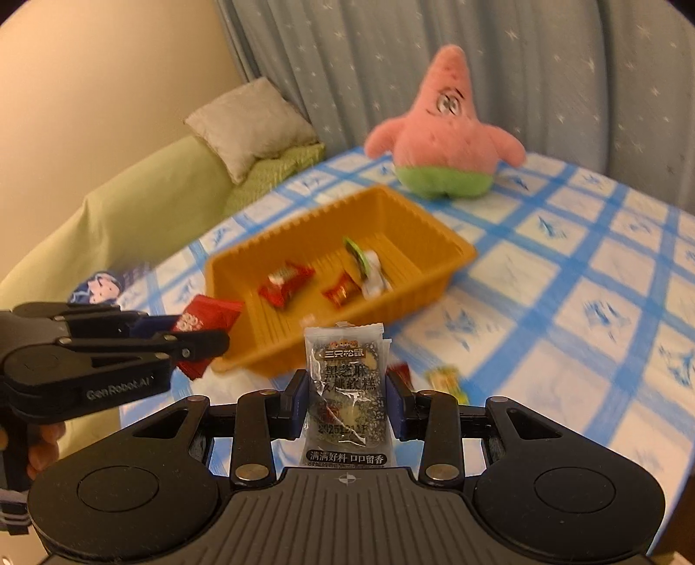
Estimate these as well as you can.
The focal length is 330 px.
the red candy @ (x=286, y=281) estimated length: 6.3 centimetres
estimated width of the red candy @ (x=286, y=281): 3.6 centimetres
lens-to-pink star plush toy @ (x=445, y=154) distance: 40.6 centimetres
